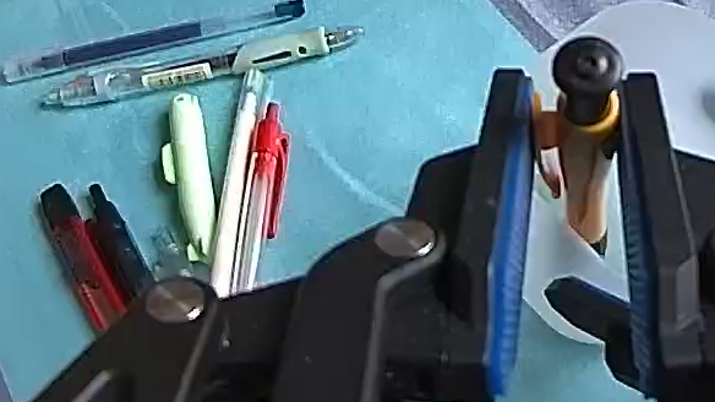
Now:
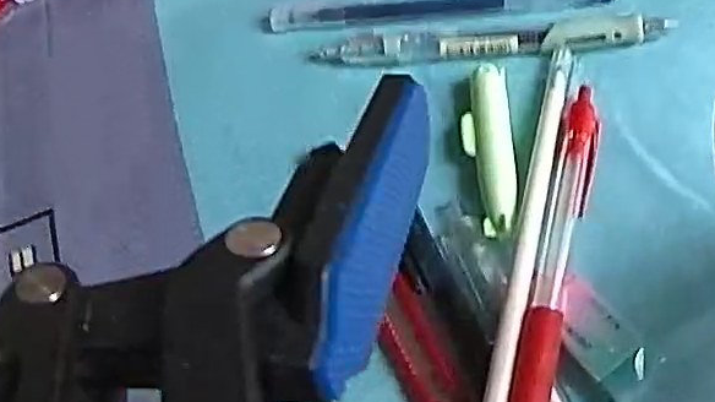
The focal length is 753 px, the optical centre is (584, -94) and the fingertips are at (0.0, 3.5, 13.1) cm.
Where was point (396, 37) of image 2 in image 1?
[104, 76]
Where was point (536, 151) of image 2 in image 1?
[229, 174]
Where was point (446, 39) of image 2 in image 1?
[147, 73]
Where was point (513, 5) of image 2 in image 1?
[209, 31]
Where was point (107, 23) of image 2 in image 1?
out of view
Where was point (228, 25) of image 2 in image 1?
out of view
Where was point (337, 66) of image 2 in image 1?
[62, 110]
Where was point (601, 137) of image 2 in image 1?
[290, 154]
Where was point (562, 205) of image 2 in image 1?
[251, 225]
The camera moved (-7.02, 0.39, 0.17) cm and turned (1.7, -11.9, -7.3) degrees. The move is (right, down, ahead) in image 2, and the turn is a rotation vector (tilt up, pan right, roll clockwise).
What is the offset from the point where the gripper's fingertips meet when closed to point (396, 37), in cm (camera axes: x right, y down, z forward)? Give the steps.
Same point in image 1: (104, 76)
Lens distortion: too large to triangulate
Depth ≈ 28.1 cm
Right of the camera ≈ -7.3 cm
Down from the camera ≈ 5.1 cm
From the fingertips = (right, down, depth) − fingertips = (-7.3, 5.1, 28.1) − (0.0, 3.5, 13.1) = (-7.3, 1.6, 15.0) cm
Would the fingertips close on that exact spot? no
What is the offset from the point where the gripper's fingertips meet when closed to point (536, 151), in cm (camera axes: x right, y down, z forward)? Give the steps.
Same point in image 1: (229, 174)
Lens distortion: too large to triangulate
Depth ≈ 24.9 cm
Right of the camera ≈ -1.6 cm
Down from the camera ≈ 8.4 cm
From the fingertips = (right, down, depth) − fingertips = (-1.6, 8.4, 24.9) − (0.0, 3.5, 13.1) = (-1.6, 4.9, 11.8) cm
Would the fingertips close on that exact spot? no
